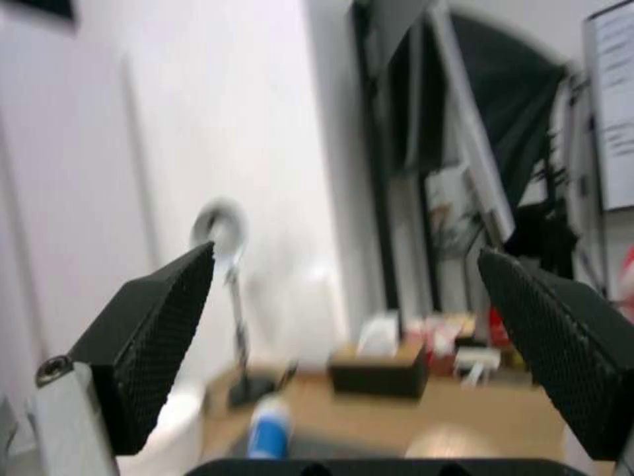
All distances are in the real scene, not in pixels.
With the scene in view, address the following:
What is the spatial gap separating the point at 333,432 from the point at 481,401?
33.3cm

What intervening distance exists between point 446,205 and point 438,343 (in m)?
1.53

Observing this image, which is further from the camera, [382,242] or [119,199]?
[119,199]

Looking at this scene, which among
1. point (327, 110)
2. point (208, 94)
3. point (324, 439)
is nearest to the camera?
point (324, 439)

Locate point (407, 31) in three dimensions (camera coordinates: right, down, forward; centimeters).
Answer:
(30.0, -52.5, 108.9)

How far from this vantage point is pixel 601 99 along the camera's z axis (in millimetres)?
1899

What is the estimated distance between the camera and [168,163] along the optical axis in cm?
126.0

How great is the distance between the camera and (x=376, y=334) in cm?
82.5

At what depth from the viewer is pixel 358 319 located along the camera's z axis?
985mm

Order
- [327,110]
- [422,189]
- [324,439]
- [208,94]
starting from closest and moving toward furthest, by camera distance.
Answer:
[324,439]
[327,110]
[208,94]
[422,189]

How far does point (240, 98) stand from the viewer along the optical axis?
40.06 inches

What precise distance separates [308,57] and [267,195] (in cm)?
33.3

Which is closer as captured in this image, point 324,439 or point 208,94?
point 324,439

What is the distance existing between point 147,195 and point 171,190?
130 mm

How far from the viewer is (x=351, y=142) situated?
996 millimetres

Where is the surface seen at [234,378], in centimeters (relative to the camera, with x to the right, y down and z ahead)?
(-27.9, 35.1, 105.9)

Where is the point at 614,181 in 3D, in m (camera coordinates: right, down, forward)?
(1.771, -0.249, 1.915)

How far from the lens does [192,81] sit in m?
1.12

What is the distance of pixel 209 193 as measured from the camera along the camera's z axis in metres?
1.17

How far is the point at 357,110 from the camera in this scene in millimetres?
1033

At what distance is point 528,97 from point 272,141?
890 mm

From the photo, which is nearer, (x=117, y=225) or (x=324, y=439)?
(x=324, y=439)

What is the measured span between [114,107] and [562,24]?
100.17 inches
